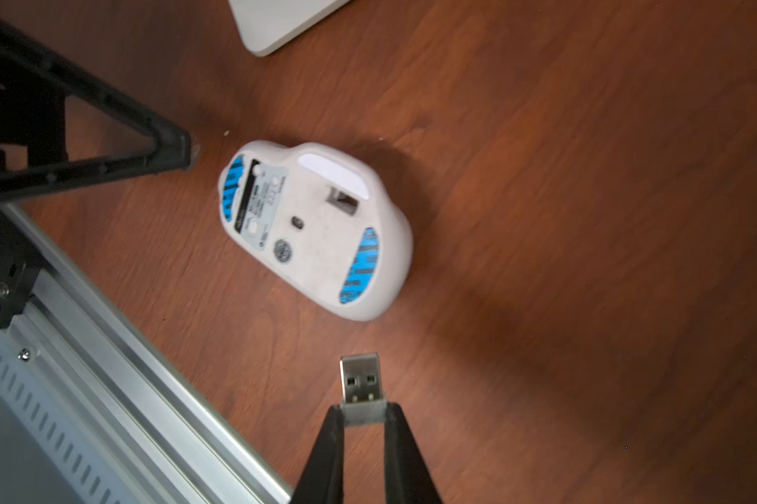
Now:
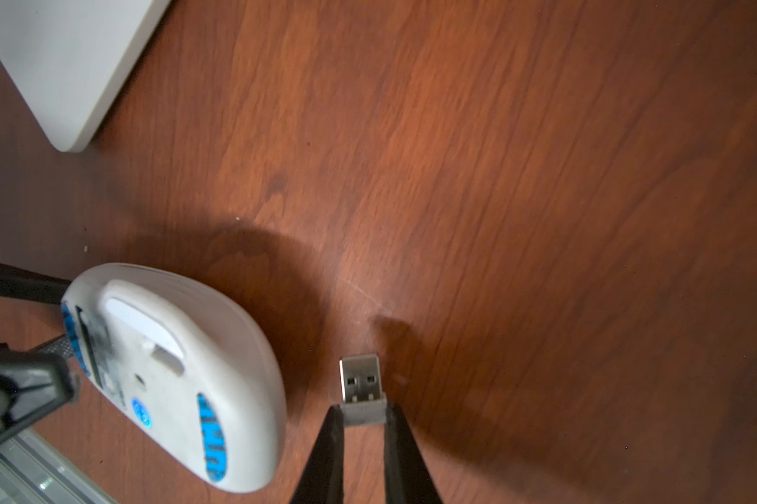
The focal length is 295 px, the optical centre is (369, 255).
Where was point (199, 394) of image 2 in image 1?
[368, 228]
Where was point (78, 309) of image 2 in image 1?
[255, 162]
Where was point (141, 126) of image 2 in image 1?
[319, 54]
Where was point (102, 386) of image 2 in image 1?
[240, 231]
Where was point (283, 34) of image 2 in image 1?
[458, 26]
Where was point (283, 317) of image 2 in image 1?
hidden
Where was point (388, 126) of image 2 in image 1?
[516, 104]
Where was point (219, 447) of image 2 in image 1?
[368, 270]
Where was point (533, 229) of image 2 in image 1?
[596, 191]
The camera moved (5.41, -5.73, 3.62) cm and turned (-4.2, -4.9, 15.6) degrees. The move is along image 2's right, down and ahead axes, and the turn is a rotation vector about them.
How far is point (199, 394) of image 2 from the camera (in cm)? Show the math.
In image 1: (368, 228)
Lens distortion: small, but non-square pixels can throw off triangulation
Depth ~ 8.5 cm
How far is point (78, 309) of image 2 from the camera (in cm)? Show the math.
In image 1: (255, 162)
Lens distortion: small
Corrected for the turn = (255, 162) rotated by (4.2, 4.9, -15.6) degrees = (258, 172)
Shift in x = 258 - 78 = 180 px
Pixels from centre = 258 - 369 = -111 px
Depth = (focal length * move right - pixels from centre * move ahead) / shift = (295 * 5.41 - (-111) * 3.62) / 180 = (1595.95 - (-401.82)) / 180 = 1997.77 / 180 = 11.1 cm
